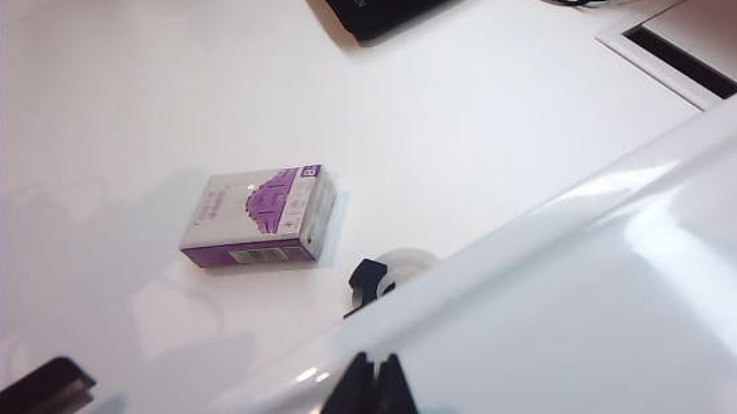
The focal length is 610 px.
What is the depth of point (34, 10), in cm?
72.3
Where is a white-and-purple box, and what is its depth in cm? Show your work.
Pixel: (268, 216)
Opposite edges: (191, 220), (331, 211)
Apparent size = √((331 - 191)² + (220 - 211)²) = 140 px
Real size ≈ 8.0 cm
Depth = focal length × real size / apparent size = 610 × 8.0 / 140 = 34.9 cm
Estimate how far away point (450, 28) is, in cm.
48.3
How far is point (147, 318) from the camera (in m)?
0.35
